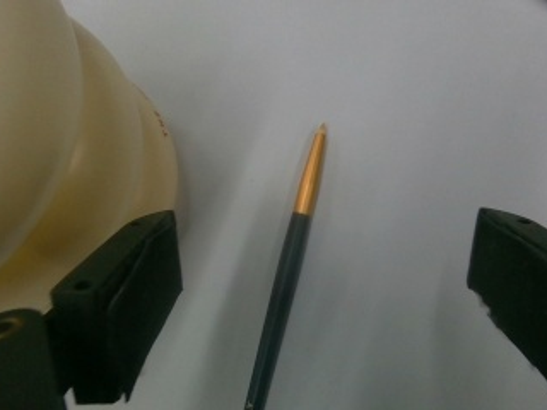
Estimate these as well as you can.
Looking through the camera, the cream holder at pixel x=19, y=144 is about 7.3cm away.
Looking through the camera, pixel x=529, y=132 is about 15.0cm away.
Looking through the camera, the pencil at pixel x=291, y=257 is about 14.5cm away.
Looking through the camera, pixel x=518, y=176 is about 14.7cm away.
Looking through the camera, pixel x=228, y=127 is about 16.0cm away.
